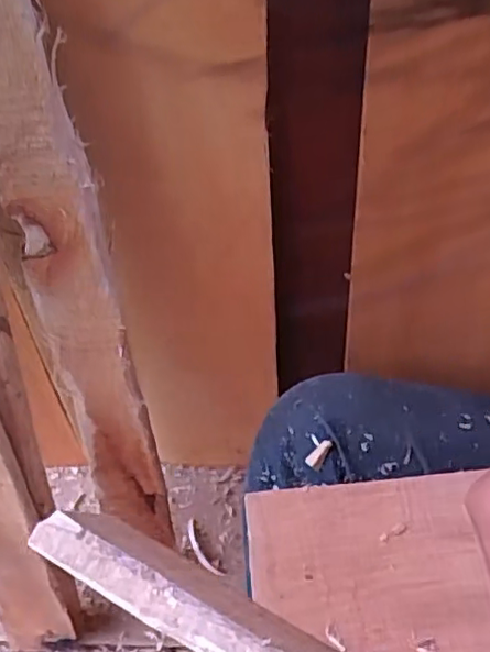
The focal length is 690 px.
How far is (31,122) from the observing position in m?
0.329

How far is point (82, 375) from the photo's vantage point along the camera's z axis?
0.432 metres

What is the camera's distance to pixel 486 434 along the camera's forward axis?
43.0 centimetres

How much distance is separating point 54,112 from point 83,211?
0.176 ft

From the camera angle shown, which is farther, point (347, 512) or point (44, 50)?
point (347, 512)

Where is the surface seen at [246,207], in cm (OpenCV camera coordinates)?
(0.1, -7.3, 41.6)

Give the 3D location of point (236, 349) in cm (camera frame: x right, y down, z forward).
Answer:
(-0.7, 1.7, 50.5)

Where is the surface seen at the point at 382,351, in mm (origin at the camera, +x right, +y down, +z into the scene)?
(100, 18, 503)

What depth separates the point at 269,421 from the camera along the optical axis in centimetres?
46.2

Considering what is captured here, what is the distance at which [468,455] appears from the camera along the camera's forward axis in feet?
1.377

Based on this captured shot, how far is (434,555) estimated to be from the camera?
1.165 ft

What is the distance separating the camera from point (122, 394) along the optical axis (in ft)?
1.466

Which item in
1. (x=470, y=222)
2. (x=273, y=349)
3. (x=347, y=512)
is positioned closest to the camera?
(x=347, y=512)

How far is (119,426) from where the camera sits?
466mm

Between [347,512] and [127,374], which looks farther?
[127,374]

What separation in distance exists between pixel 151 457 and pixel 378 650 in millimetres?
214

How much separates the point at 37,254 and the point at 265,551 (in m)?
0.203

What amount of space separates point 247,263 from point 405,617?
227mm

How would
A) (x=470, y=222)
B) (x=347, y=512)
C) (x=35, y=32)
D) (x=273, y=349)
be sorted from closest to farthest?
(x=35, y=32), (x=347, y=512), (x=470, y=222), (x=273, y=349)

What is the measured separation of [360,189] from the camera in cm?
41.0

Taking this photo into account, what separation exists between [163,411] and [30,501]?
136mm

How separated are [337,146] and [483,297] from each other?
0.472 ft

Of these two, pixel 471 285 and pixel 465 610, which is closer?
pixel 465 610
